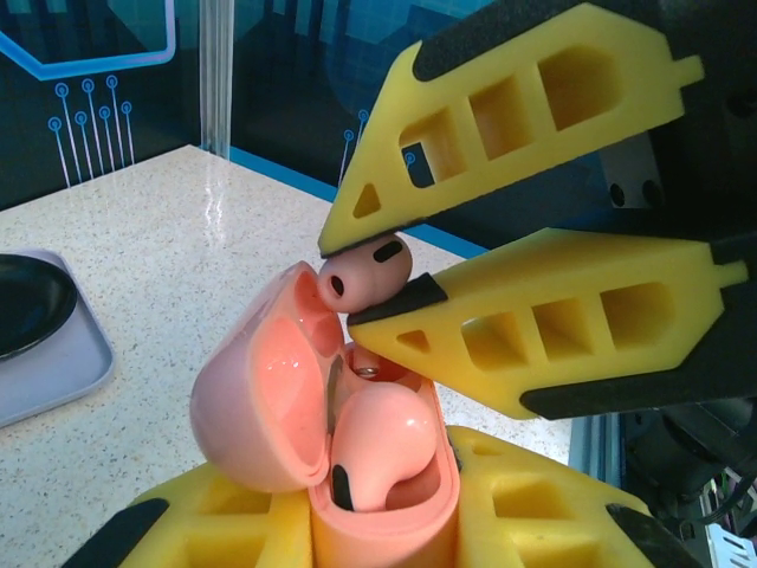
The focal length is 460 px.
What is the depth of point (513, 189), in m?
0.689
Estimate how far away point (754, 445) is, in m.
0.345
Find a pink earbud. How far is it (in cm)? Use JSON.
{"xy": [385, 434], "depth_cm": 6.2}
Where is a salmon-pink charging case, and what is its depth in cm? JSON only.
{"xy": [258, 407], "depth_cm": 5.2}
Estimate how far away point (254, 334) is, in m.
0.062
